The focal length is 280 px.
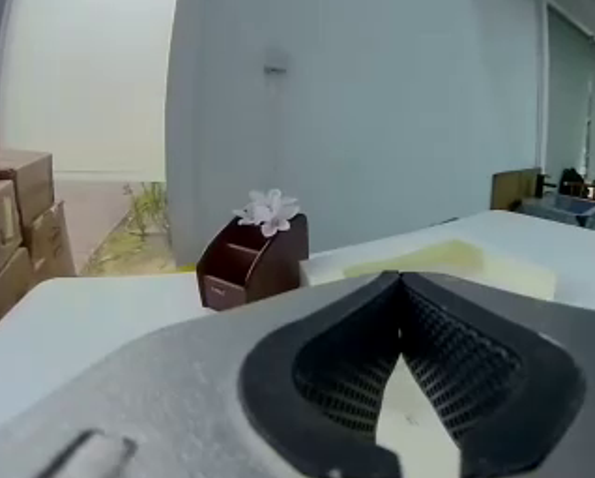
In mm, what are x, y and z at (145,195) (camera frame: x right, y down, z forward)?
(-673, -151, 1265)

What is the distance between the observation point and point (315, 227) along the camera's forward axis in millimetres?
1189

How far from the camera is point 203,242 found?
1081 millimetres

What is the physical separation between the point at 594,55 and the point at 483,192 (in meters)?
3.02

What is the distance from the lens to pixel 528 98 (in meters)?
1.31

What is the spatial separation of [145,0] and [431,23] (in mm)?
1333

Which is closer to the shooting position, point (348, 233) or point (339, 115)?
point (339, 115)

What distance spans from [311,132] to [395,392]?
93.9 centimetres

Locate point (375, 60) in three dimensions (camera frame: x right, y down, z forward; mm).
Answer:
(291, -728, 982)

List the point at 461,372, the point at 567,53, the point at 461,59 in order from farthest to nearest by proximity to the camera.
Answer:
1. the point at 567,53
2. the point at 461,59
3. the point at 461,372

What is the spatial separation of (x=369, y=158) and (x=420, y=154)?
28.4 centimetres

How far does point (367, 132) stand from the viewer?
1097mm

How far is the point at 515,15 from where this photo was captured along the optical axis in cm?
104.3

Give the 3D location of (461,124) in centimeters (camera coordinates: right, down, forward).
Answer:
(84.0, -56.5, 121.5)

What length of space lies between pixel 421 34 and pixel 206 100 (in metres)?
0.99

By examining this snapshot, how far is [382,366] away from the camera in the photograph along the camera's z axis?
10.5 cm

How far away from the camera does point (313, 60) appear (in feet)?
3.05

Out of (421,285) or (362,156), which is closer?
(421,285)

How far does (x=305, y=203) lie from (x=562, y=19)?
3.07 metres

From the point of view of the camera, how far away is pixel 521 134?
4.566 feet

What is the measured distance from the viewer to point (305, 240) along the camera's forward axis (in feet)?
1.62

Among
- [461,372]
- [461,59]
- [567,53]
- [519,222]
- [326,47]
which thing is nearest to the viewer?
[461,372]

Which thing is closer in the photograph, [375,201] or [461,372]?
[461,372]
